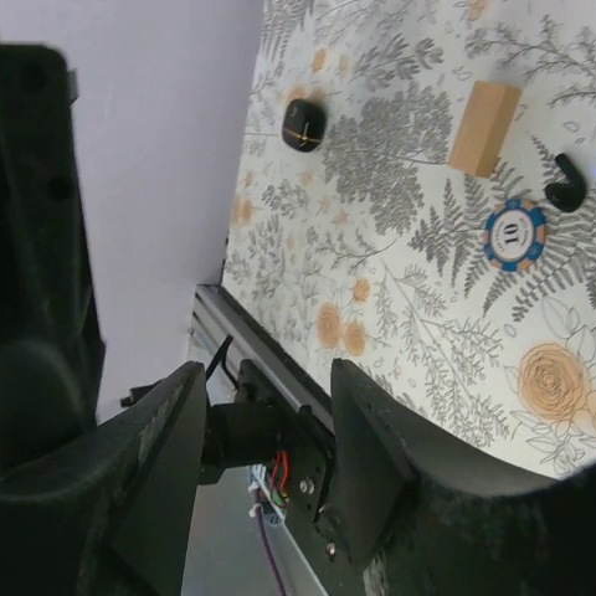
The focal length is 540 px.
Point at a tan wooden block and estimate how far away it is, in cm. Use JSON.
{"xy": [494, 99], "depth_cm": 29.3}
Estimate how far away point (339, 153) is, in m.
0.455
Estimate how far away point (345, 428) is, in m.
0.117
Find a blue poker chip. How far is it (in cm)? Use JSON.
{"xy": [515, 226], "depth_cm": 29.0}
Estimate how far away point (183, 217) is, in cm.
74.5
